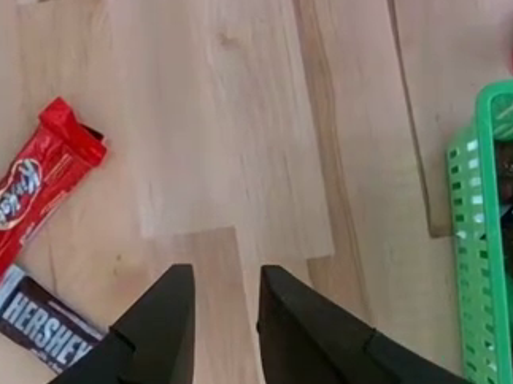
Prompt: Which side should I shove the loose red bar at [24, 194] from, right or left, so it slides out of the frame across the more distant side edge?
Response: left

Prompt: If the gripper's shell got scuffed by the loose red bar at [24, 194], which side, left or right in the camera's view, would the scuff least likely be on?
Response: right

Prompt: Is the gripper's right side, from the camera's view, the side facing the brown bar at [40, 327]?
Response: no

